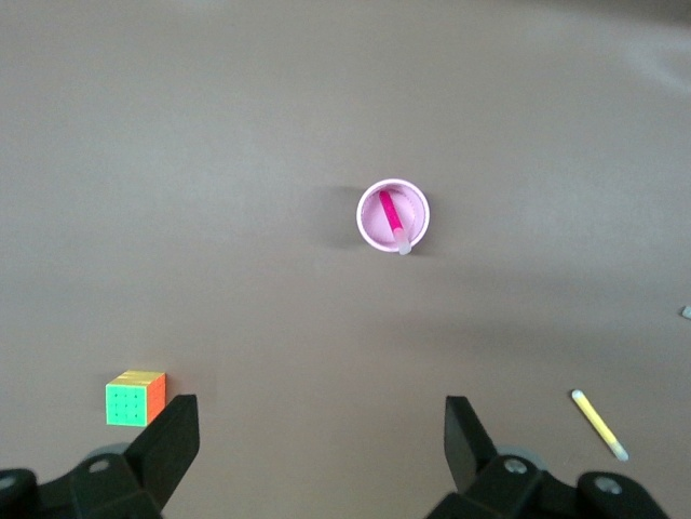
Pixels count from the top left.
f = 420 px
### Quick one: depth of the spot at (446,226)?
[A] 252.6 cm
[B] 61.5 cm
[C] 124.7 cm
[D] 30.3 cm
B

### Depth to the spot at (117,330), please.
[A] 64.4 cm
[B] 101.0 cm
A

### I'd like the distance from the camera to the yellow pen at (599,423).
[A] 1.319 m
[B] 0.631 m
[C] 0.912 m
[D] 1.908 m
B

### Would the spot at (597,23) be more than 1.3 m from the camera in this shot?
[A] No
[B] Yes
A

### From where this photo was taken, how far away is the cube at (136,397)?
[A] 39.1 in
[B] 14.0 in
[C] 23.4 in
C

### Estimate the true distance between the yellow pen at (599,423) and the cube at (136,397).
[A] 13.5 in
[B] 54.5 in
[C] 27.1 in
C

